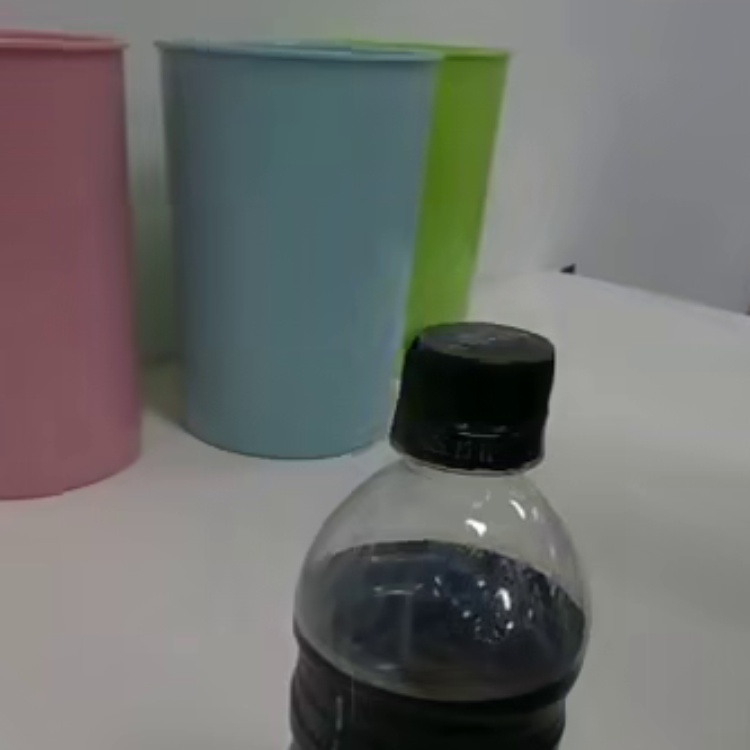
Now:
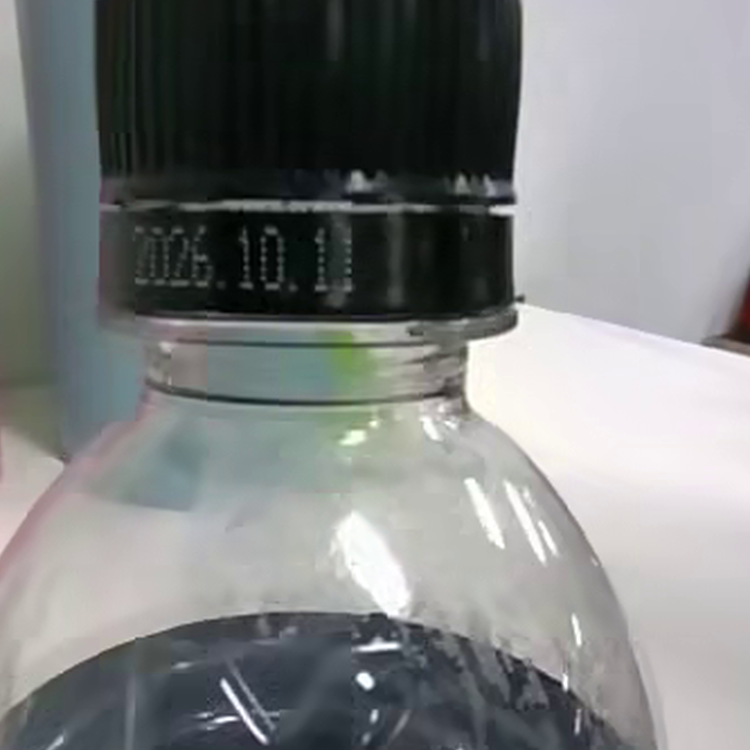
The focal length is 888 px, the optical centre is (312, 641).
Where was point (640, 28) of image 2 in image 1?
[688, 8]
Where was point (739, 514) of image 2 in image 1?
[740, 469]
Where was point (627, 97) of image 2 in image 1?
[675, 74]
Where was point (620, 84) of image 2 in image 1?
[668, 62]
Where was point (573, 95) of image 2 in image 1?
[622, 78]
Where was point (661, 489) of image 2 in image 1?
[676, 449]
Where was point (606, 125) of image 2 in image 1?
[655, 101]
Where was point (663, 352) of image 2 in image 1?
[698, 320]
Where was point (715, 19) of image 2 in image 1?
out of view
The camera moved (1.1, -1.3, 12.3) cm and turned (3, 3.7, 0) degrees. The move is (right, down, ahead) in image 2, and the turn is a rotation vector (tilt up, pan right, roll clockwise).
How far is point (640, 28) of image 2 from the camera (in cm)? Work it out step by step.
In image 1: (688, 8)
Lens distortion: too large to triangulate
Estimated depth ≈ 90.7 cm
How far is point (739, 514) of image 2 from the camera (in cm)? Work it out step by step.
In image 1: (740, 469)
Lens distortion: small
Without the rotation = (740, 469) rotated by (-3, -3.7, 0) degrees = (668, 521)
Disparity in x = 668 - 739 = -71 px
Pixels from centre = 668 - 312 = 356 px
Depth = (focal length · move right - pixels from centre · move ahead) / disparity = (888 · 1.1 - 356 · 12.3) / (-71) = (976.8 - 4378.8) / (-71) = -3402 / (-71) = 47.9 cm
